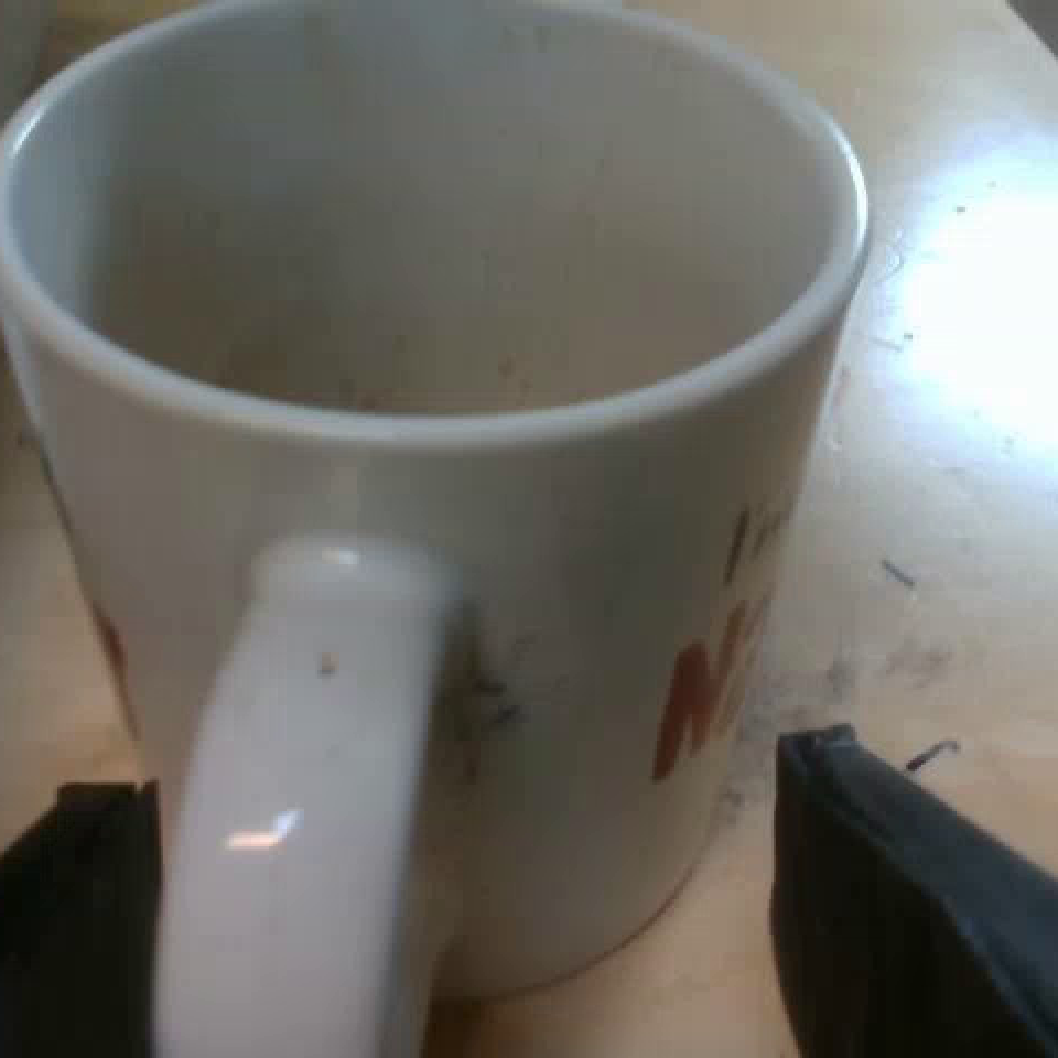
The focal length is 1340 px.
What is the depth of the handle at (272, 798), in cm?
9.7
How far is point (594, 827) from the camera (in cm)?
14.6
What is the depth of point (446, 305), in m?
0.18
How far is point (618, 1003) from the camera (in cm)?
17.1
